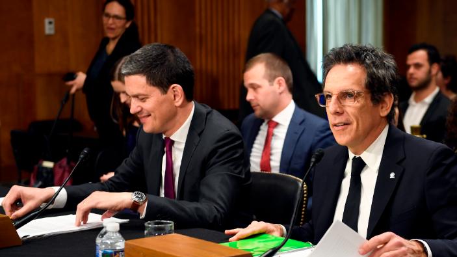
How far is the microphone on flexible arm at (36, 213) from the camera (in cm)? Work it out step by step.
Edges: (90, 151), (15, 228)
Real size: about 38.0 cm
Apparent size = sqrt((90 - 15)^2 + (228 - 151)^2) = 107 px
Focal length: about 710 px
Depth = focal length * real size / apparent size = 710 * 38.0 / 107 = 252.1 cm
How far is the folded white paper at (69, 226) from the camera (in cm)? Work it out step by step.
Edges: (19, 236), (128, 219)
Real size: about 39.0 cm
Apparent size = sqrt((128 - 19)^2 + (236 - 219)^2) = 110 px
Depth = focal length * real size / apparent size = 710 * 39.0 / 110 = 251.7 cm
